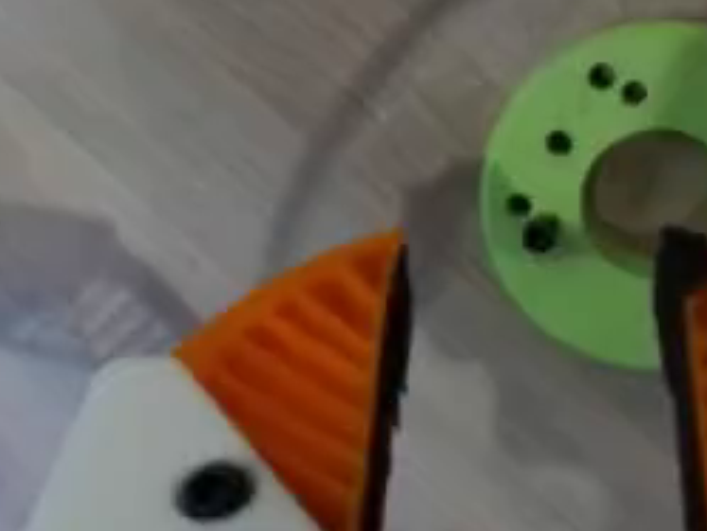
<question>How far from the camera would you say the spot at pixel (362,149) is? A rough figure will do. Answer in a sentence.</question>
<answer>The estimated depth of the spot at pixel (362,149) from the camera is 28 cm.</answer>
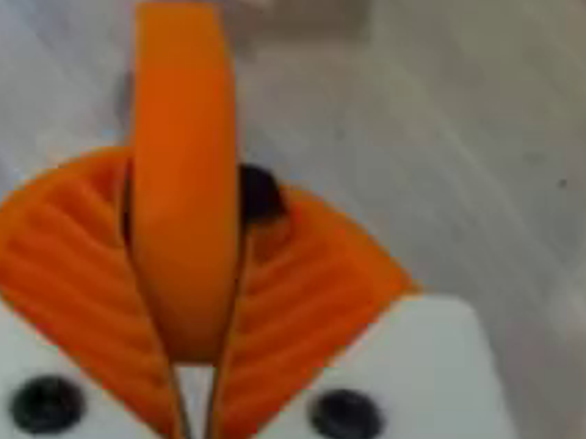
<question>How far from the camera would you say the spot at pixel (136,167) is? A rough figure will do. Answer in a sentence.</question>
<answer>The estimated depth of the spot at pixel (136,167) from the camera is 17 cm.</answer>
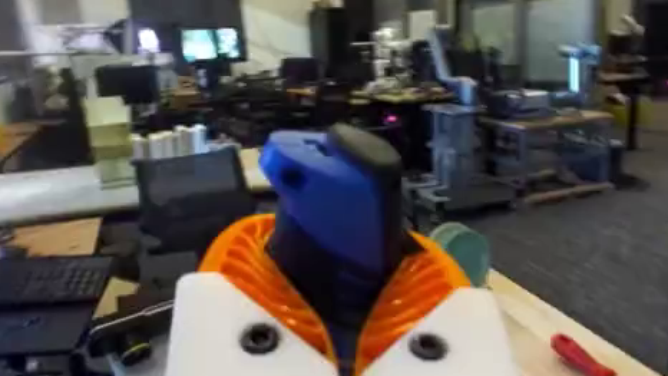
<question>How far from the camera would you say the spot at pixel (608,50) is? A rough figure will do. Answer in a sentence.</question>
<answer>The estimated depth of the spot at pixel (608,50) from the camera is 566 cm.</answer>
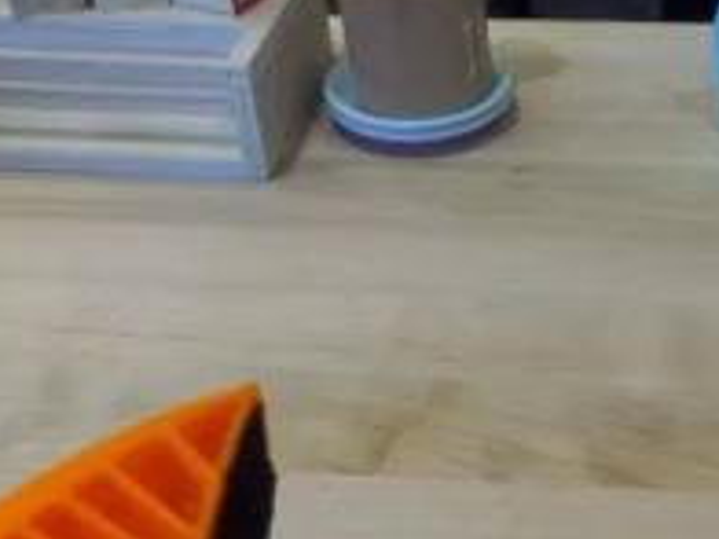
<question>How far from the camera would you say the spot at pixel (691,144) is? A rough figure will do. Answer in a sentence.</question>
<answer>The estimated depth of the spot at pixel (691,144) from the camera is 54 cm.</answer>
